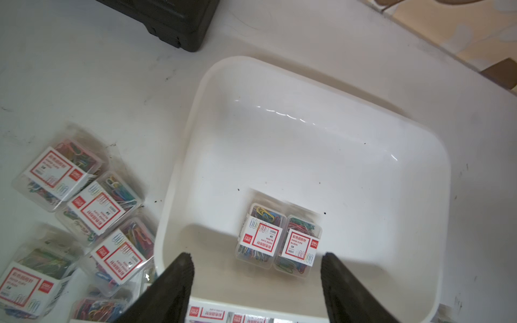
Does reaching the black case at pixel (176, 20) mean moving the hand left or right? left
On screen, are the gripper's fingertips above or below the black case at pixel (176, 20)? below
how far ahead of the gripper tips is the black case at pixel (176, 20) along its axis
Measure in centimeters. 19.3 cm
